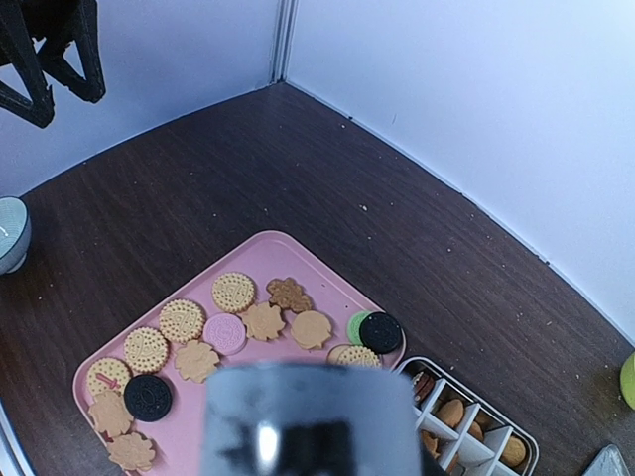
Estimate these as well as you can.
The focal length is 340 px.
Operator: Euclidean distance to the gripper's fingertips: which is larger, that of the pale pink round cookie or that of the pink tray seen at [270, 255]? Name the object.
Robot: pink tray
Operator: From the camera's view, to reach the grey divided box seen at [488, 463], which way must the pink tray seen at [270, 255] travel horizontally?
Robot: right
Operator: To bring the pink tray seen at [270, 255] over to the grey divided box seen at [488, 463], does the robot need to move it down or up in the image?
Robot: down
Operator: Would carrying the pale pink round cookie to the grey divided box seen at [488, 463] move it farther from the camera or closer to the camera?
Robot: closer
